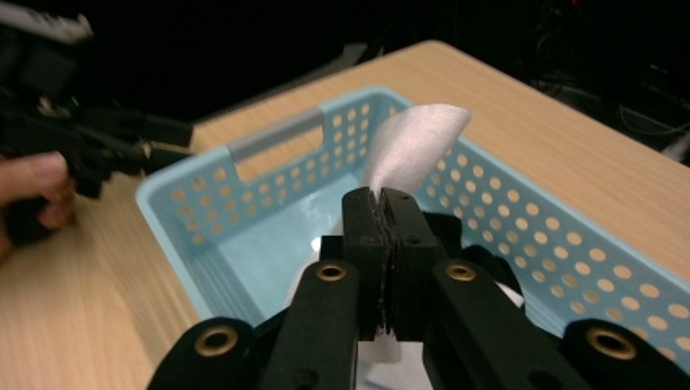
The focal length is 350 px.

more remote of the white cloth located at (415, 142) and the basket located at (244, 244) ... The basket
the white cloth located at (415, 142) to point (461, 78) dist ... 0.412 metres
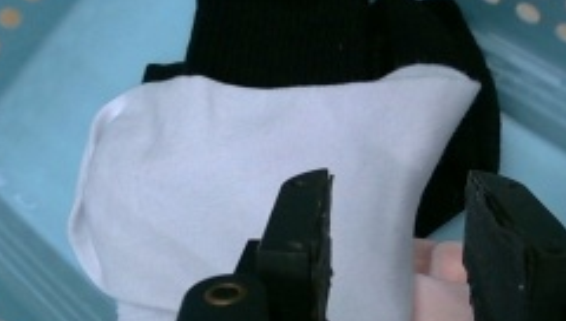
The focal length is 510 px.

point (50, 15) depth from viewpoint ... 0.244 metres
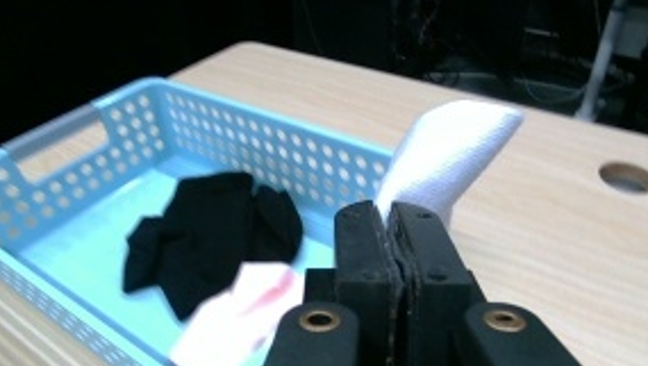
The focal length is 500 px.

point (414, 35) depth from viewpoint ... 2.072 metres
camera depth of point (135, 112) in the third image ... 0.460 metres
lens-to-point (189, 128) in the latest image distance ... 0.468 metres
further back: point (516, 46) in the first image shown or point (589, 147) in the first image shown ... Point (516, 46) in the first image shown
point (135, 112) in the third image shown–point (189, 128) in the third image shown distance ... 0.050 metres
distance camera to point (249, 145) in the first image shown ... 0.249 metres
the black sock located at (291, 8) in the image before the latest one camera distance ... 0.196 metres
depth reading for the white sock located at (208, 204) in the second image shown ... 0.168 metres
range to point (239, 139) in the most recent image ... 0.431 metres
